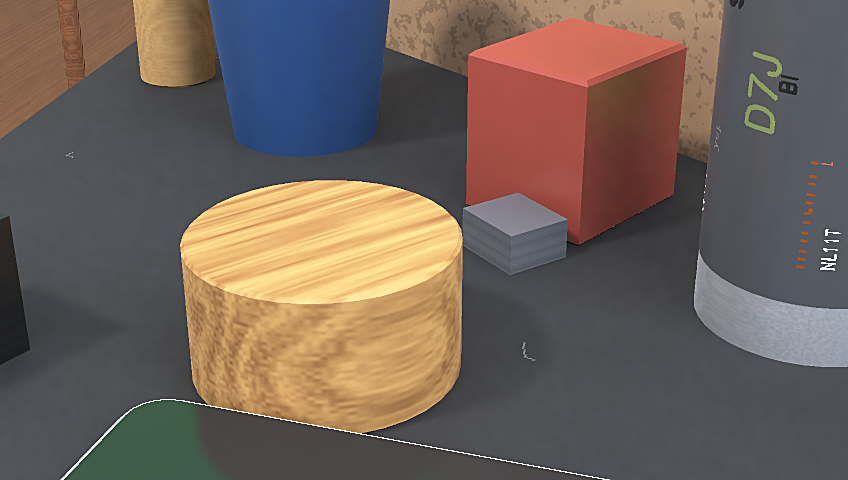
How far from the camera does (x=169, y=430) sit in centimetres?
25.1

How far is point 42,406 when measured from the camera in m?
0.27

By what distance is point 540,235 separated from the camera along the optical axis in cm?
33.0

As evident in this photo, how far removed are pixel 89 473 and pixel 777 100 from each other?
15.8cm

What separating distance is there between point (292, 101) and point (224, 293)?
149 mm

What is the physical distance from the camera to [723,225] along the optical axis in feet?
0.95

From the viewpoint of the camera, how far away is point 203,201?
37.1 centimetres

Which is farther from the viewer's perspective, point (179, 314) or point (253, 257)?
point (179, 314)

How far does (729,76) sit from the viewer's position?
27.9 cm

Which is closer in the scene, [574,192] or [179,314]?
[179,314]

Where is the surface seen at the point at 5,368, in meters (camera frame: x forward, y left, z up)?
(0.288, 0.095, -0.029)

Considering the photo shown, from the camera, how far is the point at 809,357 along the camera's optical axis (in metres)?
0.29

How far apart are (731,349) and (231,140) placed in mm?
190

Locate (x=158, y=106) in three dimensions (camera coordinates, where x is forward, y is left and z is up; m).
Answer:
(0.446, 0.093, 0.047)

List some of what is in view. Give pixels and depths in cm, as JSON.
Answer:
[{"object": "cylinder", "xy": [325, 303], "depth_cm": 24.8}]

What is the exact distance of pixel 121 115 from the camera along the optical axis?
1.435ft

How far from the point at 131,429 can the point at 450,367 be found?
0.225 feet

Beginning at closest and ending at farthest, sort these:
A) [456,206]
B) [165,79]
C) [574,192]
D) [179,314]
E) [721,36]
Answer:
[721,36] → [179,314] → [574,192] → [456,206] → [165,79]
